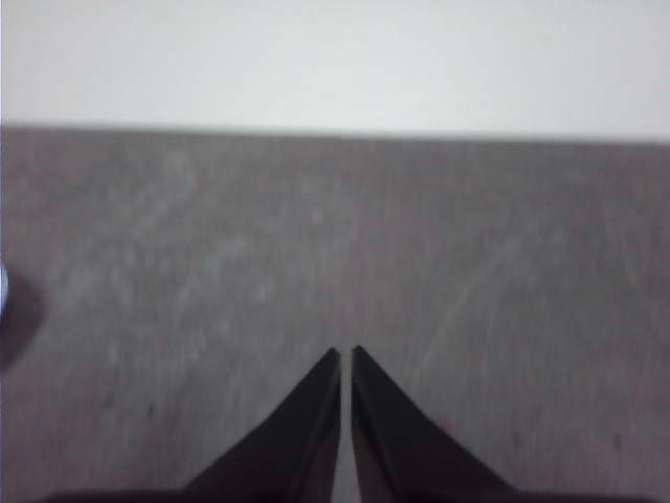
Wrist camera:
What distance separates the spot at [394, 170] from the camera?
56.8cm.
Work out how far the spot at [241, 197] is from the spot at [574, 159].
They're about 42.1cm apart.
Give the depth of the spot at [263, 223] relative to the camera.
44.8cm, roughly.
Tell me the distance between the camera and the spot at [90, 218].
That's 45.0cm.
Distance of the spot at [414, 51] from the lens?
About 61.7cm from the camera.
